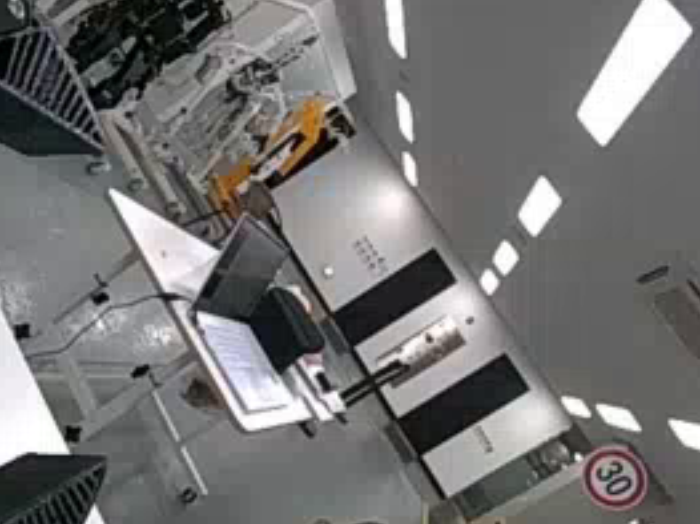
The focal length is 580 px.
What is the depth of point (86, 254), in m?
2.778
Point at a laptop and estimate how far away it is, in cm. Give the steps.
Location: (254, 254)
Edge pixels: (238, 222), (245, 408)
Size in pixels = sqrt((245 - 238)^2 + (408 - 222)^2) = 186 px
True size: about 38.8 cm
Depth = focal length * true size / size in pixels = 580 * 38.8 / 186 = 121.0 cm
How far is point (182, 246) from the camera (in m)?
1.470
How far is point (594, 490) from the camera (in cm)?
431.9
